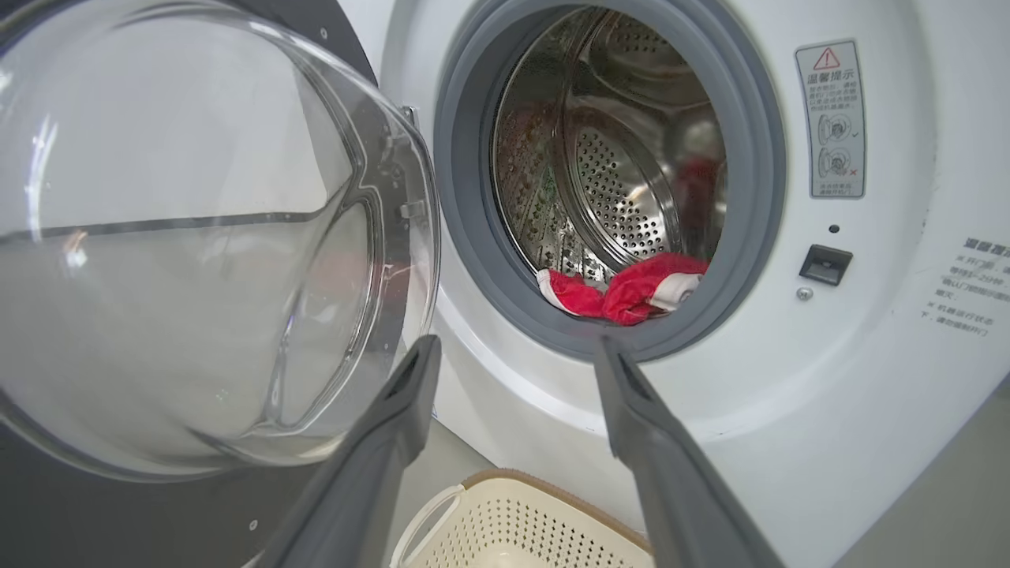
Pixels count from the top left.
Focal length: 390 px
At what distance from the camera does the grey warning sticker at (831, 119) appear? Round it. 0.21 meters
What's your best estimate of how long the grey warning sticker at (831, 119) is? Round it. 0.08 meters
